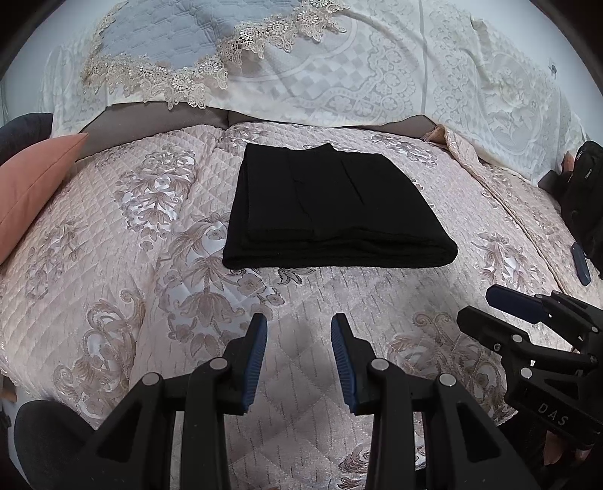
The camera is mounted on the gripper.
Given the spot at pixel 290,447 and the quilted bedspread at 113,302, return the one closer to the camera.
The spot at pixel 290,447
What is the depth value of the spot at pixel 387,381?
Approx. 7.0 centimetres
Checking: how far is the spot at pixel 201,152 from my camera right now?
Approx. 41.2 centimetres
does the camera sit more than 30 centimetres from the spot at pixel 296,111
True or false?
True
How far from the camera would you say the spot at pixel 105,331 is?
Approx. 18.8 centimetres
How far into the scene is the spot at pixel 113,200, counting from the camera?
Approx. 31.0 centimetres
